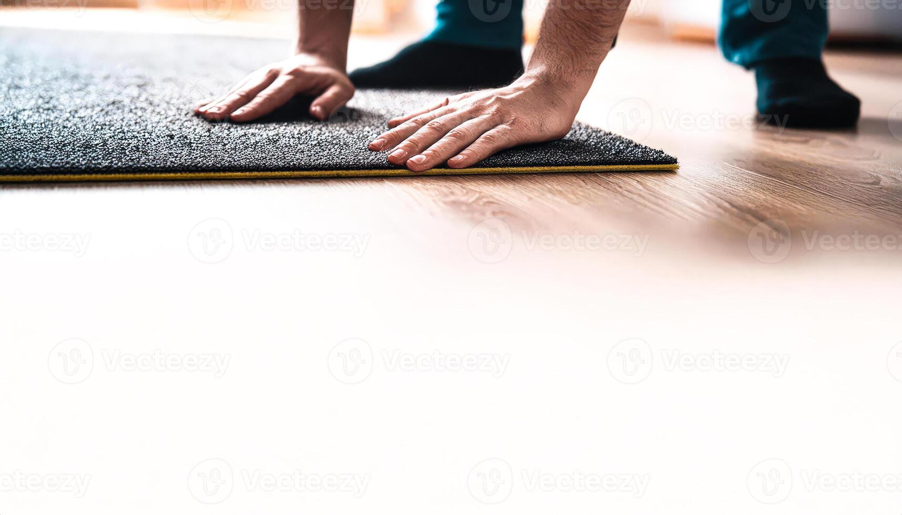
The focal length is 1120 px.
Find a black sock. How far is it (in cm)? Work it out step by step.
Pixel: (442, 68)
Endpoints: (348, 75), (522, 62)
Size in the image = sqrt((522 - 348)^2 + (75 - 62)^2) = 174 px
Real size: about 22.0 cm
Distance from the camera = focal length * real size / size in the image = 1120 * 22.0 / 174 = 141.6 cm
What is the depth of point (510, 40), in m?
1.448
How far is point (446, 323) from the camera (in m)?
0.679
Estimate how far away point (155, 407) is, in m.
0.612
